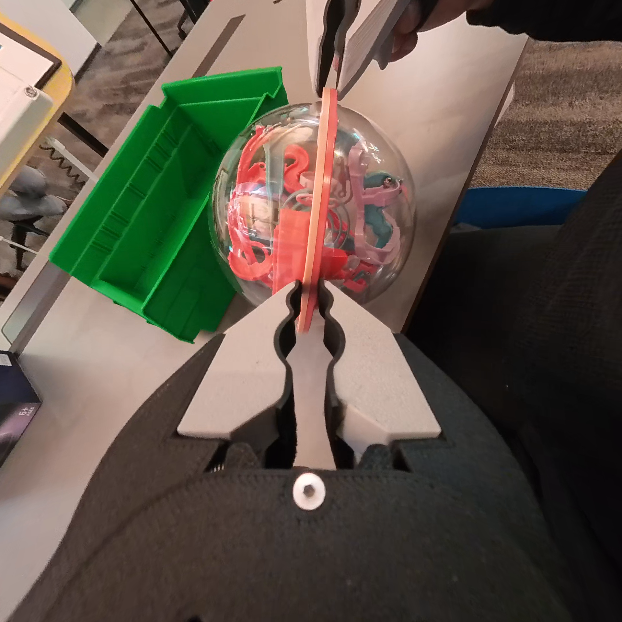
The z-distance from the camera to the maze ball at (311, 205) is 13.5 cm.
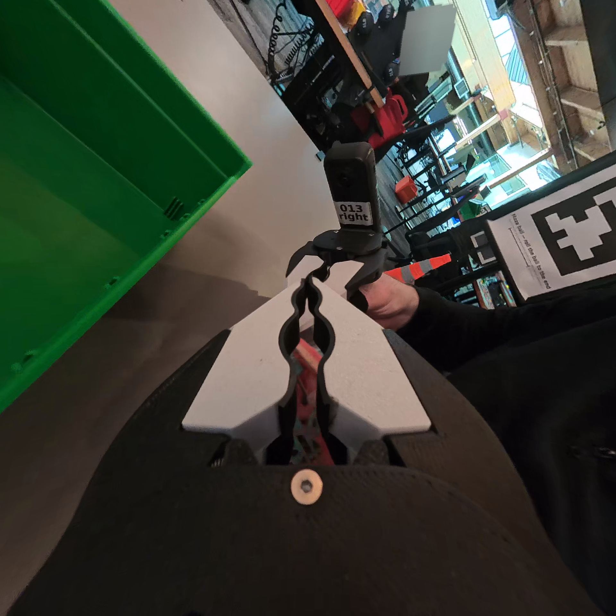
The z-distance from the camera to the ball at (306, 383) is 17.7 cm.
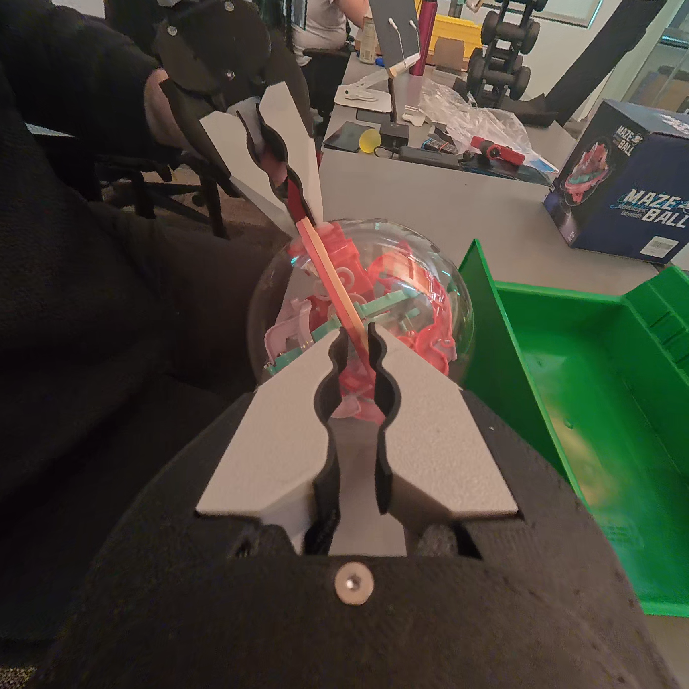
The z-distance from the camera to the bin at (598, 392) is 32.5 cm.
